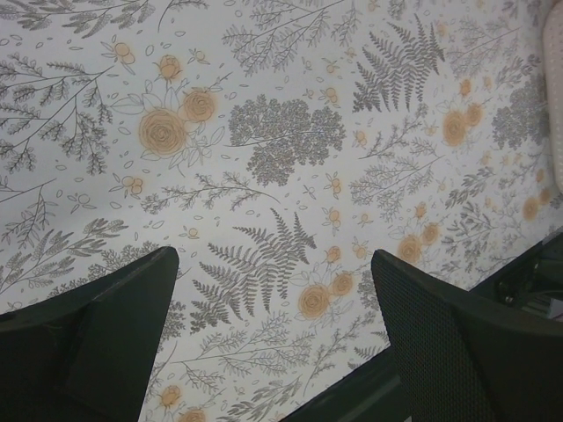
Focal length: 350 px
How far off is the spot at pixel (272, 265) from whoever took this picture?
A. 0.899 metres B. 0.360 metres C. 1.422 metres D. 0.569 metres
B
which of the spot at pixel (66, 269) and the spot at pixel (379, 397) does the camera see from farther away
A. the spot at pixel (379, 397) B. the spot at pixel (66, 269)
A
Is the distance from the camera to the spot at pixel (508, 333) smaller than the distance from the camera to the spot at pixel (288, 315)?
A. Yes B. No
A
What is the distance between the camera and the spot at pixel (195, 120)?
A. 0.095 metres B. 0.209 metres C. 0.310 metres D. 0.140 metres
C
what depth is the spot at pixel (164, 267) at
A. 0.191 metres B. 0.269 metres C. 0.135 metres
C
